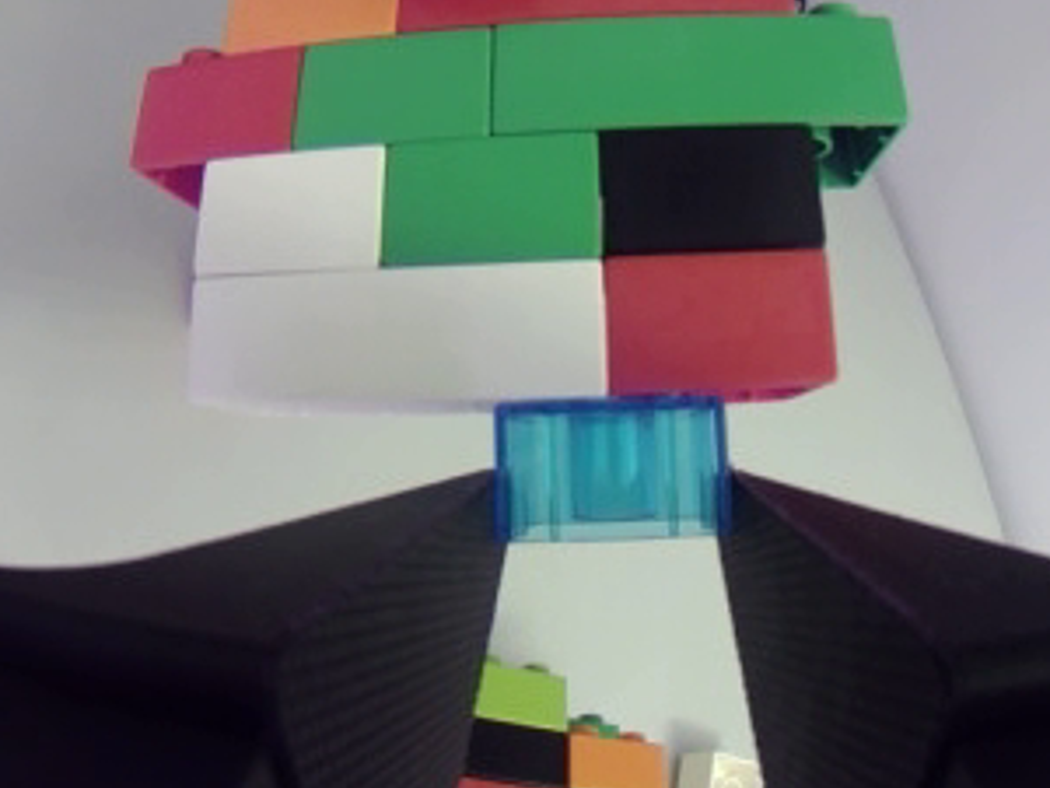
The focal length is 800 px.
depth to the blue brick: 10.4 cm
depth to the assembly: 11.1 cm
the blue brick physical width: 1.9 cm
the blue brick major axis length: 3.1 cm
